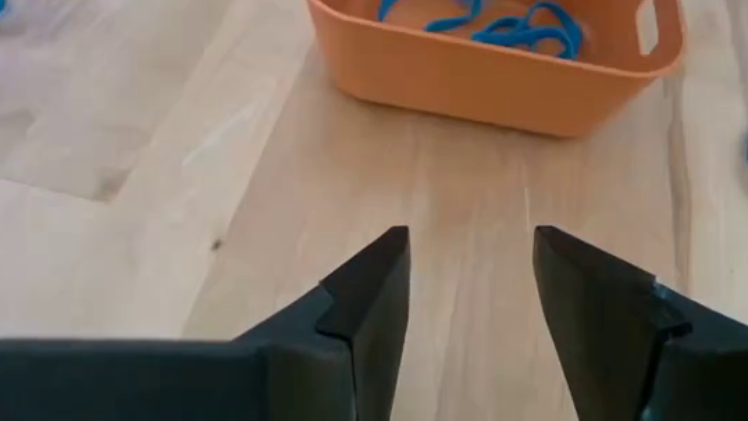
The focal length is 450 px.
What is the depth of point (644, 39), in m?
0.206
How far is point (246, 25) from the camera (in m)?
0.225
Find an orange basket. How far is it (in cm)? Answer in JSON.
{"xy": [406, 67], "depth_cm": 17.6}
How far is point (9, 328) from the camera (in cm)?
15.0
